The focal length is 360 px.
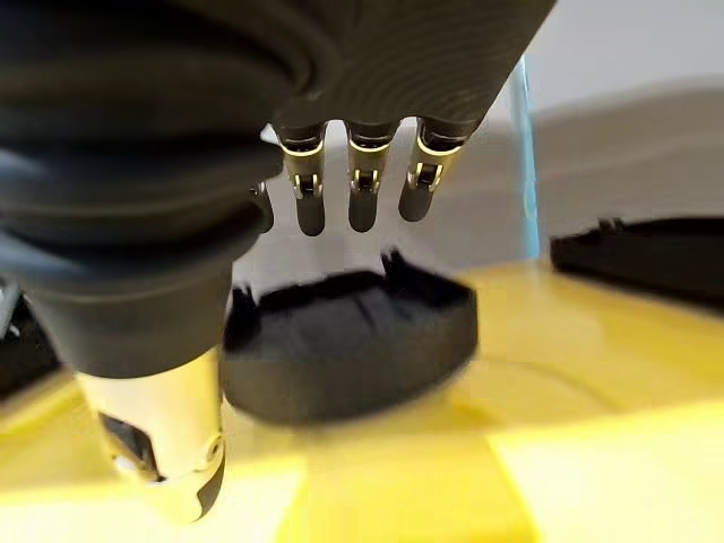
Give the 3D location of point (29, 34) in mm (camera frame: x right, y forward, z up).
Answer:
(-31, 35, 25)

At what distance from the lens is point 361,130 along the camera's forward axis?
0.14 m

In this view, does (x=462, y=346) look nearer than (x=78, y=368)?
No

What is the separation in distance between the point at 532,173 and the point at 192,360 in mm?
675

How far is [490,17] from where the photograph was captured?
59mm

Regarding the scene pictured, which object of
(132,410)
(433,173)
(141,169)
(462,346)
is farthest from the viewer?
(462,346)

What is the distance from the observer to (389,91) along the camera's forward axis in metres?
0.08

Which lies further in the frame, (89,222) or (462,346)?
(462,346)

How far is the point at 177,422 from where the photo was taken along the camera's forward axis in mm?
70

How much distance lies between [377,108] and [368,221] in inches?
4.33

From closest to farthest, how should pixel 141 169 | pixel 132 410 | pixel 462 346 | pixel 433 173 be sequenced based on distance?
pixel 141 169
pixel 132 410
pixel 433 173
pixel 462 346

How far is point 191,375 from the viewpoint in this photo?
0.07 m

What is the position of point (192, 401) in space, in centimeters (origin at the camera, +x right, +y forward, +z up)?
(-3.0, 7.1, -2.2)

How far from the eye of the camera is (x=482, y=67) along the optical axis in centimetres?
7.3

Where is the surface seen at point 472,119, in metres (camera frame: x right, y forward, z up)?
(0.034, 0.097, 0.046)

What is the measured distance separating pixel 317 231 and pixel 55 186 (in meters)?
0.15

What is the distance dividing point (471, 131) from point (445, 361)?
0.11 m

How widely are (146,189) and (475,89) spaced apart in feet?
0.24

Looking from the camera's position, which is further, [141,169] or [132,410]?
[132,410]

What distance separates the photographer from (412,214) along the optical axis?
17.8 centimetres

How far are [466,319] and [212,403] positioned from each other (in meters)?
0.14

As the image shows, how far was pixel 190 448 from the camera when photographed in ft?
0.25

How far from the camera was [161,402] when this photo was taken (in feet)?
0.22
